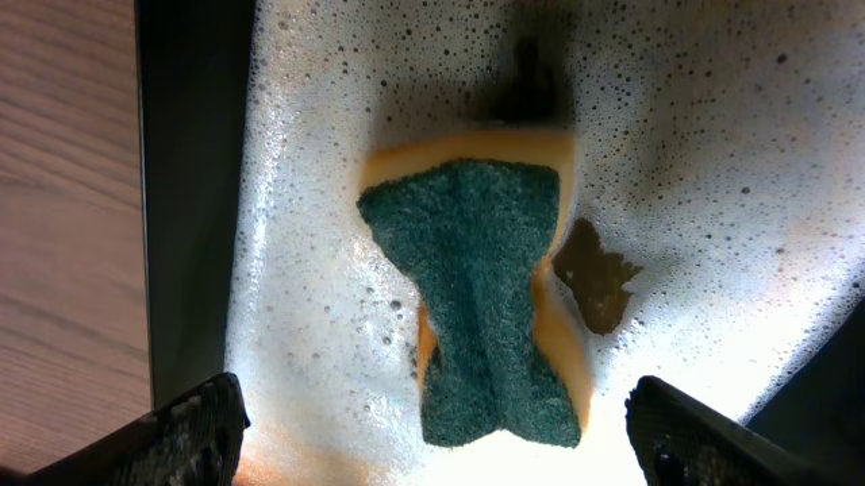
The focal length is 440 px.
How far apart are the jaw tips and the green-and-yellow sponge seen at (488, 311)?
0.9 in
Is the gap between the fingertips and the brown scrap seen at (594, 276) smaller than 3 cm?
no
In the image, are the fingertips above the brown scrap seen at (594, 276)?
no
